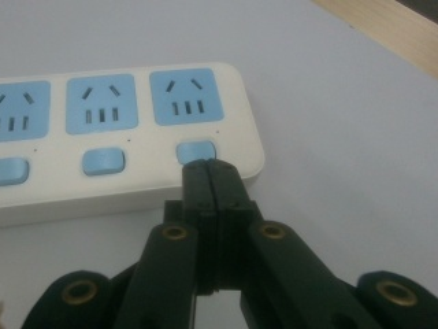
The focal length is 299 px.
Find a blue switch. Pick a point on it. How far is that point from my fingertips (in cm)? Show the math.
Where the fingertips would meet: at (203, 181), depth ≈ 11.2 cm
Blue switch: at (196, 150), depth ≈ 14.0 cm
Ahead = object depth - fingertip depth = 14.0 - 11.2 = 2.8 cm
Right of the fingertips ≈ -0.1 cm
Down from the fingertips ≈ -1.3 cm
Straight-line distance = sqrt(ahead^2 + right^2 + down^2) = sqrt(2.8^2 + (-0.1)^2 + (-1.3)^2) = 3.1 cm
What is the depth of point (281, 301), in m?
0.055
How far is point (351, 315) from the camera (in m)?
0.048
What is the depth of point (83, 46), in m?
0.203
